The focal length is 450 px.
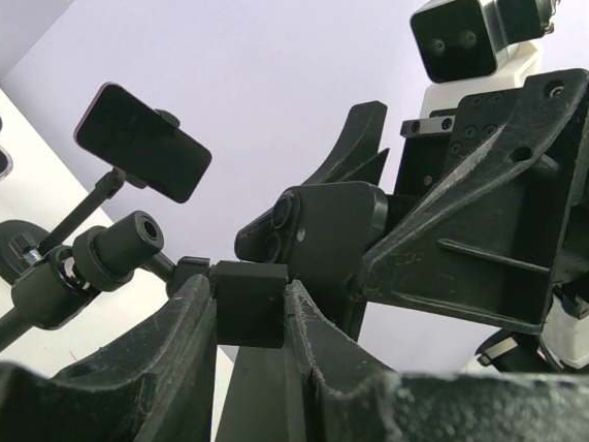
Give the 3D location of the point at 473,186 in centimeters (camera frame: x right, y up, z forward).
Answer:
(6.4, 1.2, 16.4)

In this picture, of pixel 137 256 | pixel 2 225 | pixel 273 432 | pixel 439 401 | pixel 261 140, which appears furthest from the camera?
pixel 261 140

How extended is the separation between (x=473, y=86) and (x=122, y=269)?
0.639ft

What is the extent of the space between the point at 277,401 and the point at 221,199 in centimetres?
65.0

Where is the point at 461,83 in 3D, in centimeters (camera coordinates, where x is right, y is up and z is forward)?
(8.8, 7.3, 24.4)

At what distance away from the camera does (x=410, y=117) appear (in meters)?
0.750

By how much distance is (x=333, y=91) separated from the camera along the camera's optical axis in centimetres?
75.2

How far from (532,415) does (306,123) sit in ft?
2.453

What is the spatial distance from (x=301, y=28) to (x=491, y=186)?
66.0 cm

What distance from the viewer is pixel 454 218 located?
0.535 ft

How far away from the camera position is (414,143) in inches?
10.06

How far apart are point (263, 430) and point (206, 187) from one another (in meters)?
0.656

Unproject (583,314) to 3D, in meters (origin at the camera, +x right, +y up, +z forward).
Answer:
(0.202, -0.066, 0.323)

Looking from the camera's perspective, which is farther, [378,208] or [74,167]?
[74,167]

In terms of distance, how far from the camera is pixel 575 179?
0.174 m

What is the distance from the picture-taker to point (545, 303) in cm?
17.2

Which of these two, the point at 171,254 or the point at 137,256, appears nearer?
the point at 137,256

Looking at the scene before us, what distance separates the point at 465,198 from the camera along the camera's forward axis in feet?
0.528

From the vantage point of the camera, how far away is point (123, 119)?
1.420 feet

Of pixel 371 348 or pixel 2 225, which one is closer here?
pixel 2 225

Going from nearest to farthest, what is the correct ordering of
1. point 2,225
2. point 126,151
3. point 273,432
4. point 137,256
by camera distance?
point 273,432
point 137,256
point 126,151
point 2,225

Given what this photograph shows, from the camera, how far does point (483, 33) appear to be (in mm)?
223

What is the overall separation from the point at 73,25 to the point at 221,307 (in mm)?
812
